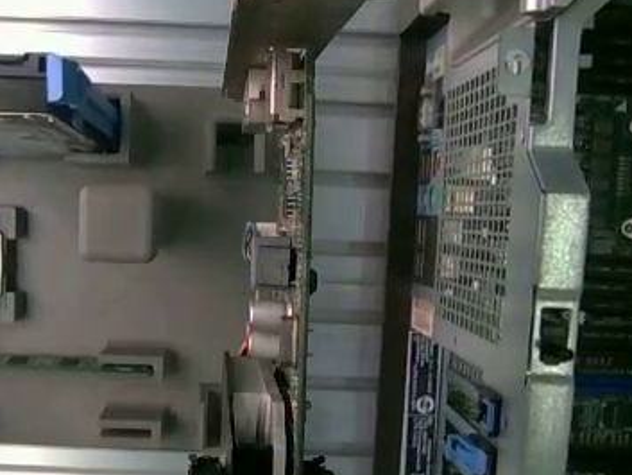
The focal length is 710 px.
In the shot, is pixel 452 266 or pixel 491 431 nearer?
pixel 491 431

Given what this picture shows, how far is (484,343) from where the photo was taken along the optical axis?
296 millimetres

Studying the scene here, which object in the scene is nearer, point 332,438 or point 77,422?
point 77,422

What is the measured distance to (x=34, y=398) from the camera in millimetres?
388

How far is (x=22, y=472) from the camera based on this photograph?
393mm

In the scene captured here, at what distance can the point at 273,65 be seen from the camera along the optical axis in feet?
0.469

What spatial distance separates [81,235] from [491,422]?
17.0 centimetres

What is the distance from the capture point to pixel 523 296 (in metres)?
0.259

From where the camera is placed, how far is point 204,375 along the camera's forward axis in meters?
0.400

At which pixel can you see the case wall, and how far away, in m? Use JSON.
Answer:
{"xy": [514, 190], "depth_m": 0.274}

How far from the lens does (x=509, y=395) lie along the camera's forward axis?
266 mm

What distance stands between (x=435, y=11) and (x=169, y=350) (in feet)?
0.750

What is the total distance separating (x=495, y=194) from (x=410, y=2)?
0.456ft

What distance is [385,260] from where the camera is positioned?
403 millimetres

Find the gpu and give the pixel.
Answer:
[283,282]

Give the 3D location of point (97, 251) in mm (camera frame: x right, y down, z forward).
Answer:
(-81, 5, 255)

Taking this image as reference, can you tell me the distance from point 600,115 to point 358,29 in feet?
0.460

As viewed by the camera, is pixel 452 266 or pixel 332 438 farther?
pixel 332 438

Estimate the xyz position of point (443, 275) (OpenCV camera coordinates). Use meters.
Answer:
(0.061, 0.019, 0.354)
